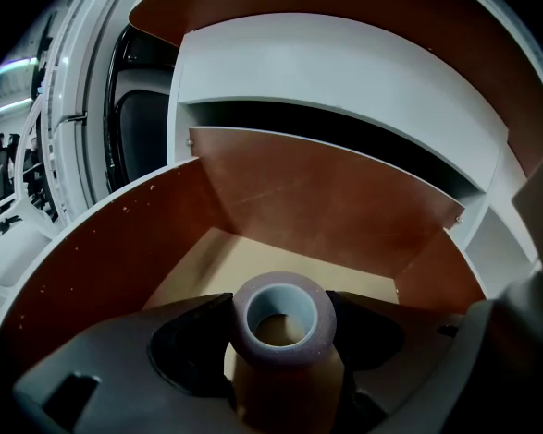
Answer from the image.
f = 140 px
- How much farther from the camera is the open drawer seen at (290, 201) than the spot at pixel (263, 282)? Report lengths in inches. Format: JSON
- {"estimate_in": 1.9}
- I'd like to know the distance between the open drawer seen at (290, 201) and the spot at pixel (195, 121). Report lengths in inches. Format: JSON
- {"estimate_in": 5.1}
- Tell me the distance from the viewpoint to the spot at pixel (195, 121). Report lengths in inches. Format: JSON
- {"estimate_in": 4.7}
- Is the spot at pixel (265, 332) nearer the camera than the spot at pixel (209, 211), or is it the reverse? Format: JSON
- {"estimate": "spot at pixel (265, 332)"}
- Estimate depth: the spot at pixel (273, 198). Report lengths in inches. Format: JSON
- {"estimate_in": 5.4}
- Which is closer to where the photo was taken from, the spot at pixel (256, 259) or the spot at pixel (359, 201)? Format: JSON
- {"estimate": "spot at pixel (359, 201)"}
